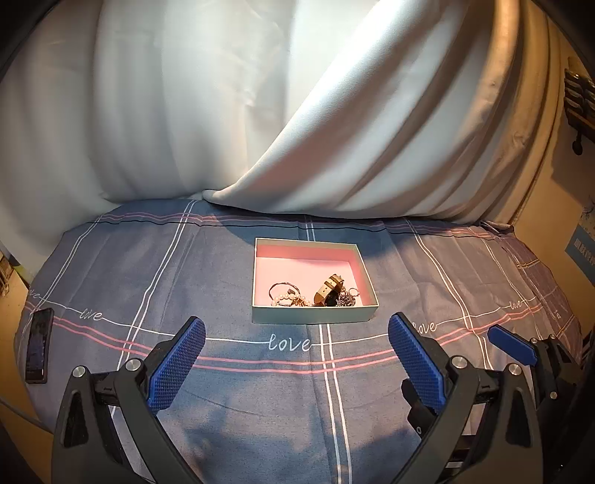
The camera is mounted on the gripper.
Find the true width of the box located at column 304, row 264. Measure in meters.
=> ~0.211 meters
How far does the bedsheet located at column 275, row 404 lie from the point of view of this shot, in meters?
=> ~0.242 meters
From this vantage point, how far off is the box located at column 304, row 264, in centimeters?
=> ~45.2 centimeters
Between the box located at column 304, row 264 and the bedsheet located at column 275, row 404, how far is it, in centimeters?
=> ~27.2 centimeters
